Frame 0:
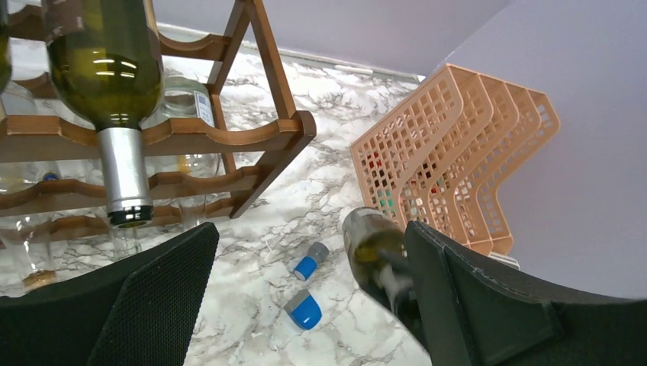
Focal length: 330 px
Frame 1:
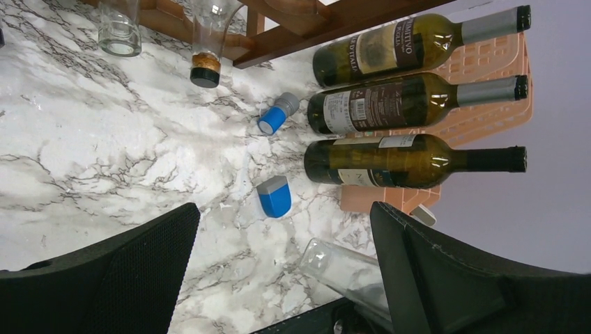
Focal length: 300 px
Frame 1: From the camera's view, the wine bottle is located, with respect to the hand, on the right.
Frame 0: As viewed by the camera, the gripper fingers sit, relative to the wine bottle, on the right.
